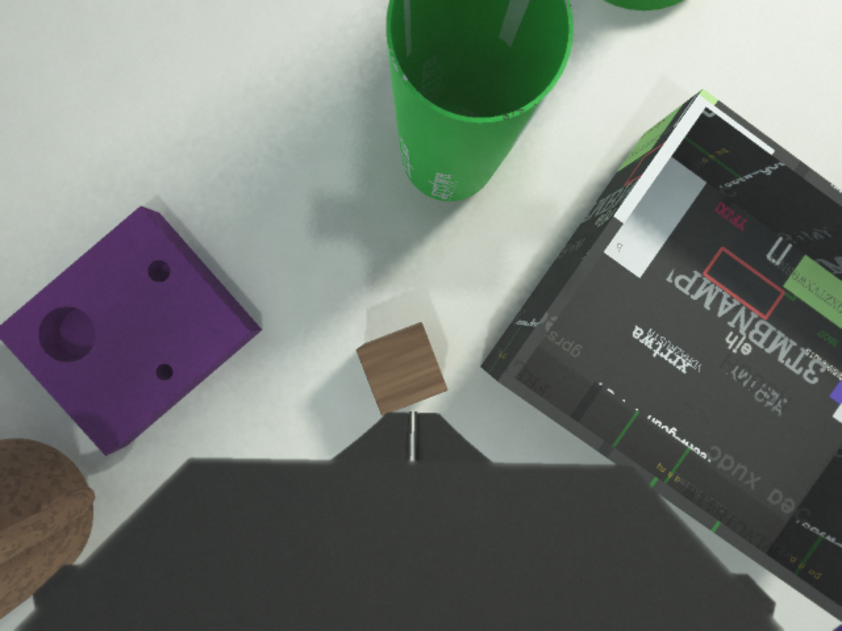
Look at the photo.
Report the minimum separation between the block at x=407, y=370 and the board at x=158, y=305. Roughly 5.2cm
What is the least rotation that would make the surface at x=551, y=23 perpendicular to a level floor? Roughly 1°
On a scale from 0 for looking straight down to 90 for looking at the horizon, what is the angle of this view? Roughly 2°
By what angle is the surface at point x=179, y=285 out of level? Roughly 0°
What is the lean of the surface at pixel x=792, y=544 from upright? Roughly 0°
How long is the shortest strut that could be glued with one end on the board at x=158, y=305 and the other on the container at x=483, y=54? Roughly 10.5cm
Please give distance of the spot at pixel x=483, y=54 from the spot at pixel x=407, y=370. Roughly 13.2cm
